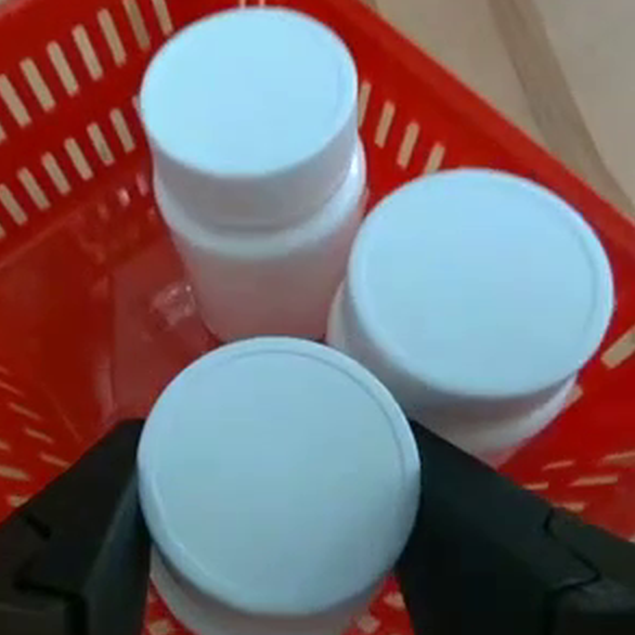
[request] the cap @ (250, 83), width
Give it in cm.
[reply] 3 cm
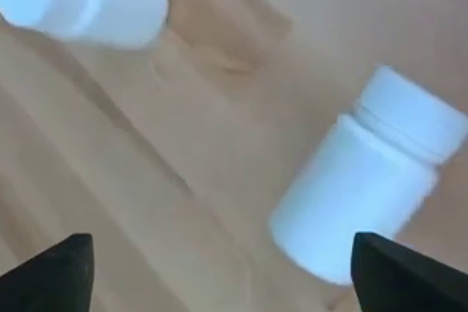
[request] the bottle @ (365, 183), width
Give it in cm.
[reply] 4 cm
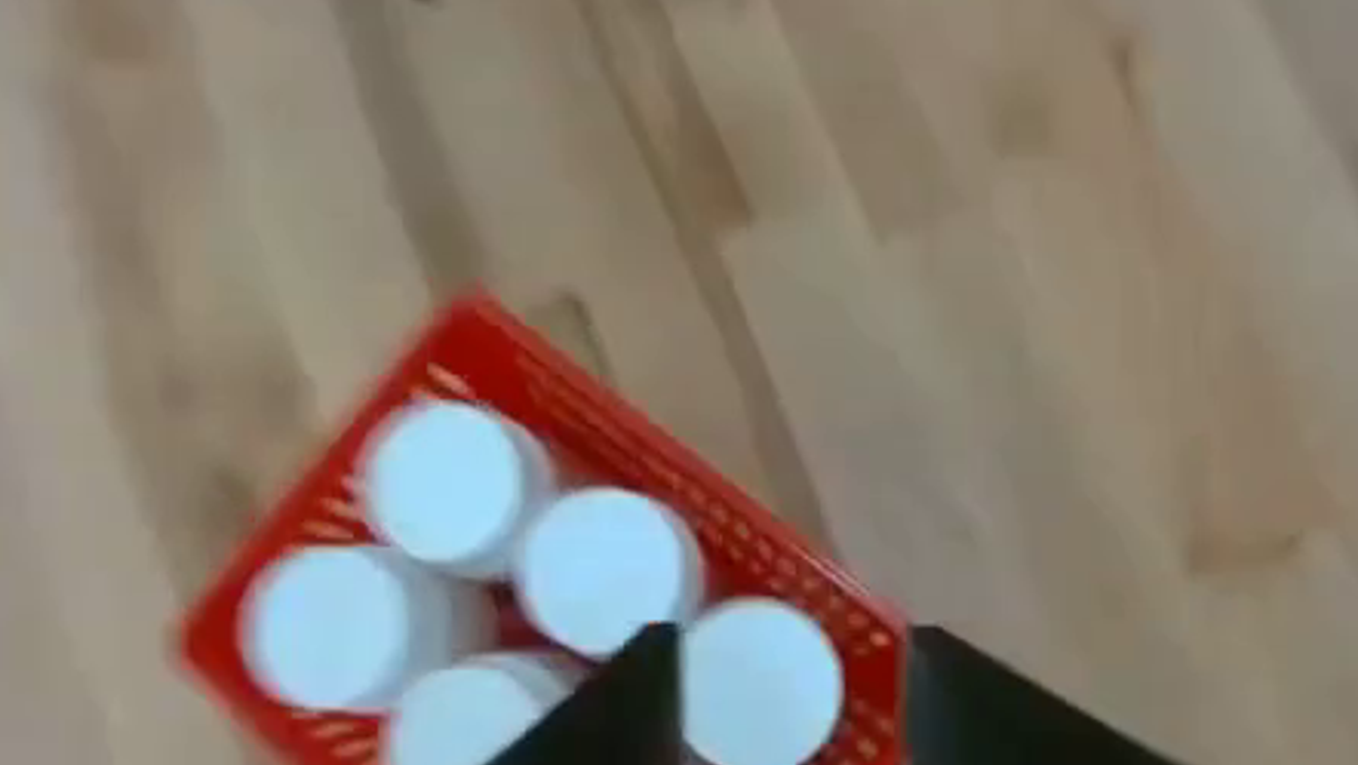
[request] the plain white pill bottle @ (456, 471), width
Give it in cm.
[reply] 4 cm
